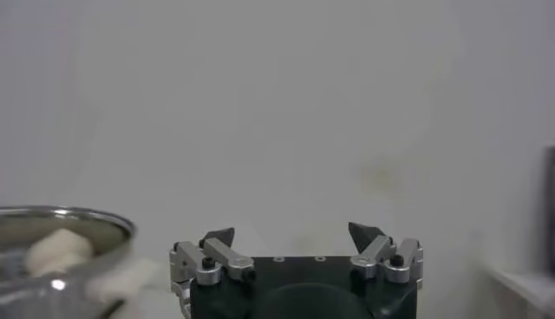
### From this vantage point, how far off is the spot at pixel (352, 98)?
24.4 in

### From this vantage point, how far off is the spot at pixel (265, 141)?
24.9 in

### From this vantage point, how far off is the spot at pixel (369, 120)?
24.3 in

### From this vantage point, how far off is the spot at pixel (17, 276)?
14.7 in

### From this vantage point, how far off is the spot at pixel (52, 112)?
27.0 in

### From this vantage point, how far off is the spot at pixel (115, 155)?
26.6 in

